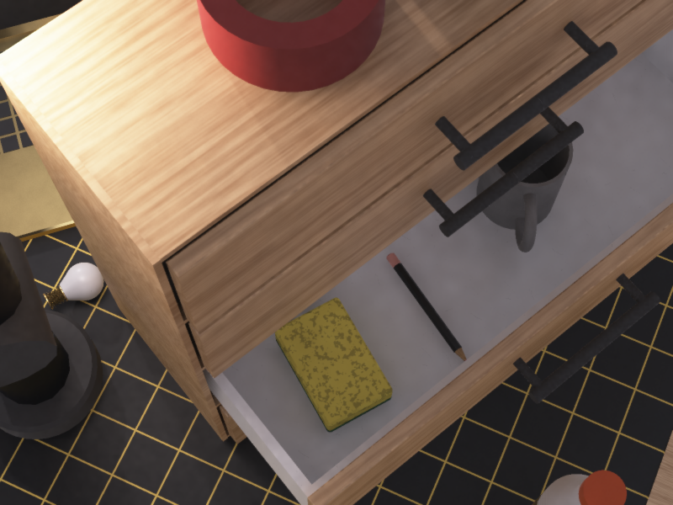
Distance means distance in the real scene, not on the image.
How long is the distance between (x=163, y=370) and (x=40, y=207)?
7.88 inches

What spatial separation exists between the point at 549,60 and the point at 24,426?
1.813 feet

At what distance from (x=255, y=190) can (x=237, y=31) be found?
0.088 m

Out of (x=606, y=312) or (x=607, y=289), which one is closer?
(x=607, y=289)

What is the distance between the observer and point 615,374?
1.099 meters

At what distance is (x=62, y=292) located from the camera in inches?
43.28

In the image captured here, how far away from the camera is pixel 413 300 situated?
0.998 metres

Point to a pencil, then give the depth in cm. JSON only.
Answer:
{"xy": [426, 305], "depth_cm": 98.9}

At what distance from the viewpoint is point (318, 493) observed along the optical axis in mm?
840

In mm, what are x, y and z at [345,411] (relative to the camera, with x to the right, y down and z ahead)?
(7, 124, 939)

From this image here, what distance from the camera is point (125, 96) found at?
0.695 meters

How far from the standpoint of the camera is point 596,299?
3.173 ft

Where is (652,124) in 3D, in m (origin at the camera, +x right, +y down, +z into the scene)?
(0.278, -0.113, 1.058)

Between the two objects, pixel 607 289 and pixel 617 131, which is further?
pixel 617 131

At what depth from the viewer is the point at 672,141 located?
105.2cm

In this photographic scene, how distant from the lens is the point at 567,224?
1.023 meters

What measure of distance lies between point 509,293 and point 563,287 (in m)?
0.089

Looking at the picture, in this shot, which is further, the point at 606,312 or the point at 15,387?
the point at 606,312
